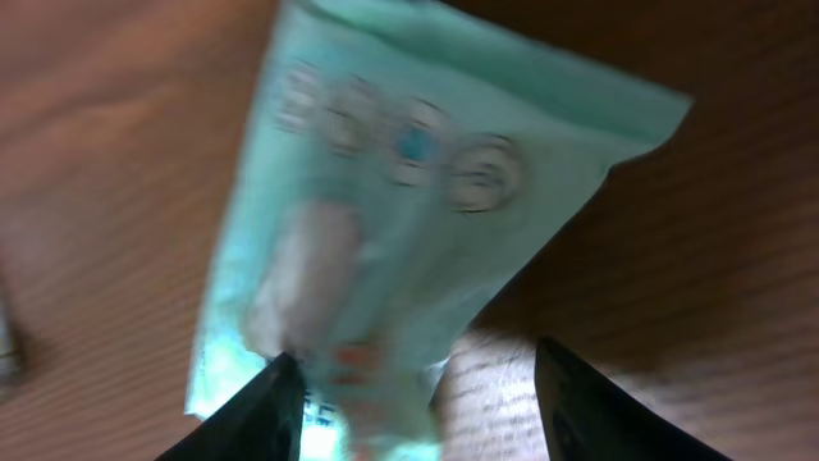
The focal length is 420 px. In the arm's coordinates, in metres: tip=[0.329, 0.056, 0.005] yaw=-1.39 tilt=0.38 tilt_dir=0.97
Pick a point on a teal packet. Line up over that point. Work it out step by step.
Teal packet: at (442, 133)
Spot straight below the gripper: (412, 368)
Error right in the image: about 0.007 m
Error up in the image: about 0.056 m
Image right, in the arm's axes = (cos(yaw), sin(yaw)) = (cos(-1.39), sin(-1.39)) = (0.180, -0.984)
Image up, in the arm's axes = (-sin(yaw), cos(yaw)) = (0.984, 0.180)
Move = error right * image right + error up * image up = 0.007 * (0.180, -0.984) + 0.056 * (0.984, 0.180) = (0.056, 0.003) m
Goal = tip + move = (0.329, 0.056) + (0.056, 0.003) = (0.385, 0.059) m
Distance to move = sqrt(0.056^2 + 0.003^2) = 0.056 m
Lined up already (within 0.02 m)? 0.056 >= 0.02, so no
